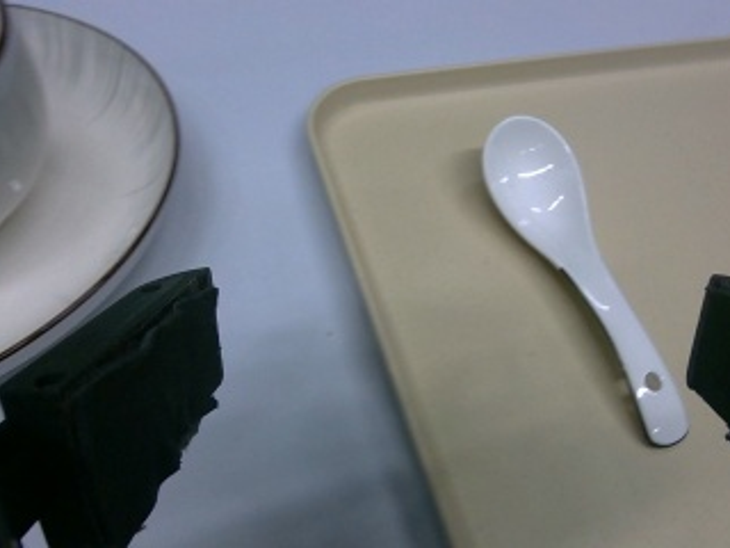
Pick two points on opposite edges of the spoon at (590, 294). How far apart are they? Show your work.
True size ~ 13.7 cm
Edges: (504, 120), (667, 447)
Size in pixels = sqrt((667 - 504)**2 + (447 - 120)**2) = 365 px
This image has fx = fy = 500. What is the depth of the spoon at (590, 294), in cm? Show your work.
Distance = focal length * true size / size in pixels = 500 * 13.7 / 365 = 18.8 cm
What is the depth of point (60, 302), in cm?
15.6
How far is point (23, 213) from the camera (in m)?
0.171
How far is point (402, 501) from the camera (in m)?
0.148
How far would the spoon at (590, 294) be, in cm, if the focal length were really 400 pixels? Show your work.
Distance = focal length * true size / size in pixels = 400 * 13.7 / 365 = 15.0 cm
